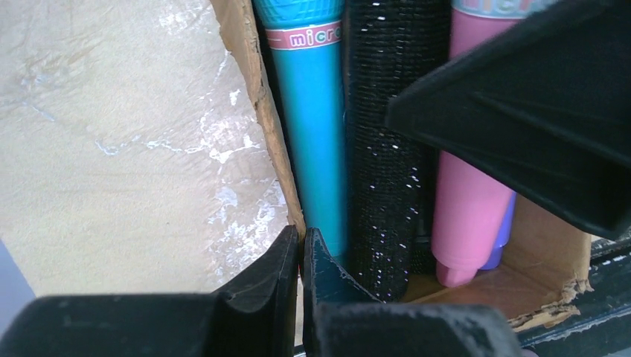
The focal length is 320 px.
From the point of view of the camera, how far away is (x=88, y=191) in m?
0.259

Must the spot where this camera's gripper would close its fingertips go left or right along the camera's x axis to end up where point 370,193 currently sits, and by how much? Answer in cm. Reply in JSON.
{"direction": "right", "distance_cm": 3.1}

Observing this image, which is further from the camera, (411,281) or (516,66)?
(411,281)

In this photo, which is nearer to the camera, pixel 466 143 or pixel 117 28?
pixel 466 143

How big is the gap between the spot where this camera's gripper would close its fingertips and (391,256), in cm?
5.1

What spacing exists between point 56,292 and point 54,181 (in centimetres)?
10.0

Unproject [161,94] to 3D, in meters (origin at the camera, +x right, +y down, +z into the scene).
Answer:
(-0.124, -0.066, 0.249)

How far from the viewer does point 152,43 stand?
0.240 m

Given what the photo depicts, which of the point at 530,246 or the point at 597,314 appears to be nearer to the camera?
the point at 530,246

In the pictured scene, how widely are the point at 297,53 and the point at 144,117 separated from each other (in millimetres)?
178

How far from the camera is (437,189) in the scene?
15.8 cm

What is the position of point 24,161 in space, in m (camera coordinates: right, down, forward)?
(-0.231, -0.014, 0.248)

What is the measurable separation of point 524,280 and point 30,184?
0.358 metres

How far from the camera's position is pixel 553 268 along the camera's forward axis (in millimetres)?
171

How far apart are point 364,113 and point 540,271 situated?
0.136 m

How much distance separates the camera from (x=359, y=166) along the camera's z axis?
0.150 m

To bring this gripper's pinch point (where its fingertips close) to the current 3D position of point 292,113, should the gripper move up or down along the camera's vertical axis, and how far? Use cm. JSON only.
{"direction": "up", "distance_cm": 5.4}

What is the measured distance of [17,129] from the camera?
0.243 meters

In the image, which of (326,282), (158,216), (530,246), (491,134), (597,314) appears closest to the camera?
(326,282)

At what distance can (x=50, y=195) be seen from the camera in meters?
0.256

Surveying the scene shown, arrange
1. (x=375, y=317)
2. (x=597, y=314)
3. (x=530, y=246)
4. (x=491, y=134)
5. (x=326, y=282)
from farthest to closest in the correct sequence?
(x=597, y=314)
(x=530, y=246)
(x=491, y=134)
(x=326, y=282)
(x=375, y=317)

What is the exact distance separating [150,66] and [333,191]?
18.4 cm

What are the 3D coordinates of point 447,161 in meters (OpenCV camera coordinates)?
(0.057, -0.008, 0.142)

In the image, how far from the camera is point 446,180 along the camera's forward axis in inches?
5.77

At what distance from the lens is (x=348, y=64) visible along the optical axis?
0.134m

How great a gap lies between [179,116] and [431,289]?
0.221 meters

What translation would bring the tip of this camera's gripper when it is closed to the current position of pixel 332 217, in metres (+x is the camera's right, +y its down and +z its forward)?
(0.014, -0.005, 0.020)
